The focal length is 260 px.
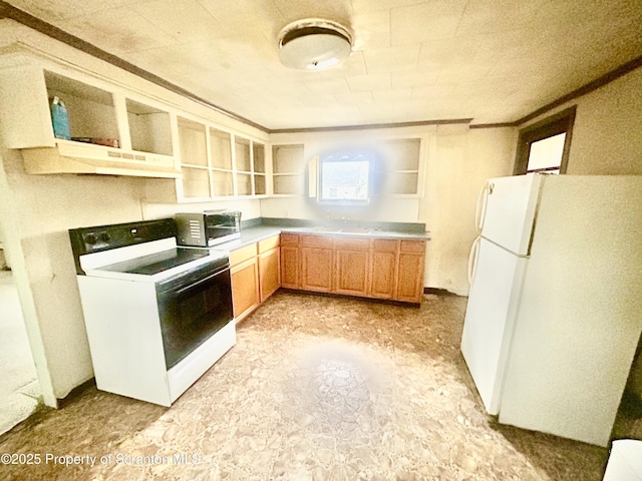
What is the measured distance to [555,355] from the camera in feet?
5.17

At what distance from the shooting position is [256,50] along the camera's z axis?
5.48ft

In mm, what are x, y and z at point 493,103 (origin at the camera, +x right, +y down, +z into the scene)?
(1766, -1405, 2633)

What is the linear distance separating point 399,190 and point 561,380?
107 inches

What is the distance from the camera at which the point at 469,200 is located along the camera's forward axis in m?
3.56

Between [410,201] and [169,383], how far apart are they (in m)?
3.41

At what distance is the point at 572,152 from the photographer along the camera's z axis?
233 centimetres

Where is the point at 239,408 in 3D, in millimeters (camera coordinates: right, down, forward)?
(-585, 1201, 1834)

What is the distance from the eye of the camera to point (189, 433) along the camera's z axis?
1.65m

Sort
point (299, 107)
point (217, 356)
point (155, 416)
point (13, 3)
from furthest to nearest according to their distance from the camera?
point (299, 107), point (217, 356), point (155, 416), point (13, 3)

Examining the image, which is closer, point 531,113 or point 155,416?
point 155,416

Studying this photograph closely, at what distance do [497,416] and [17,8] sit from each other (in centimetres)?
369

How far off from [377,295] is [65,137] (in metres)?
3.31

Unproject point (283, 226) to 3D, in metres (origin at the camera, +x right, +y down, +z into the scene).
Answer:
(-0.62, -0.22, 4.23)

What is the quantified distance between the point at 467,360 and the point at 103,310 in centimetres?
292

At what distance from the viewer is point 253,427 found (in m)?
1.69

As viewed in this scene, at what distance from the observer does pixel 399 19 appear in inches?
53.8

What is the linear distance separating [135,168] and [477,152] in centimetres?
386

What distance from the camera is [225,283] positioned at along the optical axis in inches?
95.2

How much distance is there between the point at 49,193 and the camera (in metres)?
1.71

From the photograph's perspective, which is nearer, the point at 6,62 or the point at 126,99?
the point at 6,62

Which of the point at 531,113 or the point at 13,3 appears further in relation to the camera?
the point at 531,113

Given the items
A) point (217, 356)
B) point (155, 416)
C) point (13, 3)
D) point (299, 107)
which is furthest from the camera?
point (299, 107)
